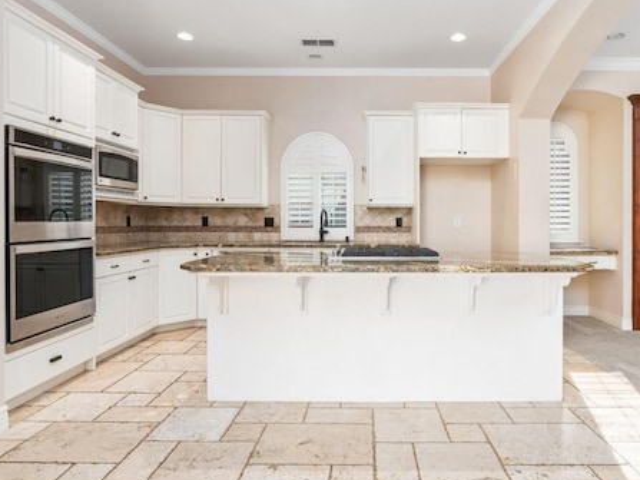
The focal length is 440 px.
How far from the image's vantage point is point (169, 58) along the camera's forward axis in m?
5.11

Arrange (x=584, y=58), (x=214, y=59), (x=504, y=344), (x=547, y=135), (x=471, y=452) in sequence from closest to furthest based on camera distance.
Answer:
(x=471, y=452) < (x=504, y=344) < (x=584, y=58) < (x=547, y=135) < (x=214, y=59)

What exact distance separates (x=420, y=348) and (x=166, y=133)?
3.63 metres

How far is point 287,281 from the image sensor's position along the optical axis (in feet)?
9.31

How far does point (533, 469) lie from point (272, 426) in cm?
139

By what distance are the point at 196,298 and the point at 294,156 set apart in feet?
6.38

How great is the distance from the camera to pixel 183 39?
4562 mm

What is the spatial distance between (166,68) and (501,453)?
5265 mm

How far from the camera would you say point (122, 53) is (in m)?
5.00

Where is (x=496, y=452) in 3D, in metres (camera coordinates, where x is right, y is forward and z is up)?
(0.89, 2.17, -1.07)

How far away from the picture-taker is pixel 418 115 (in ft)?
15.3

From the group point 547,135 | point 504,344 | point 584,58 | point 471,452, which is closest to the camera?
point 471,452

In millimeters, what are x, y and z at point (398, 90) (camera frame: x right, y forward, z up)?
(954, 5181, 1782)

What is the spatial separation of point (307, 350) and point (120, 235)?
9.87ft

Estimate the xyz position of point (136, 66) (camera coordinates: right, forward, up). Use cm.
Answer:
(-209, 532, 200)

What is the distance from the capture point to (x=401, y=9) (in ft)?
12.1

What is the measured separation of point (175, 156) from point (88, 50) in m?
1.63

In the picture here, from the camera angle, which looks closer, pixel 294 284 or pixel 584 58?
pixel 294 284

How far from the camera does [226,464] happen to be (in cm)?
220

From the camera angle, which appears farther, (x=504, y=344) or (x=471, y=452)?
(x=504, y=344)

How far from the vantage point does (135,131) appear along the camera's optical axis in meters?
4.47

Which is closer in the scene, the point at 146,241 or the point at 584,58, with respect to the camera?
the point at 584,58

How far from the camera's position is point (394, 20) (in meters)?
3.91
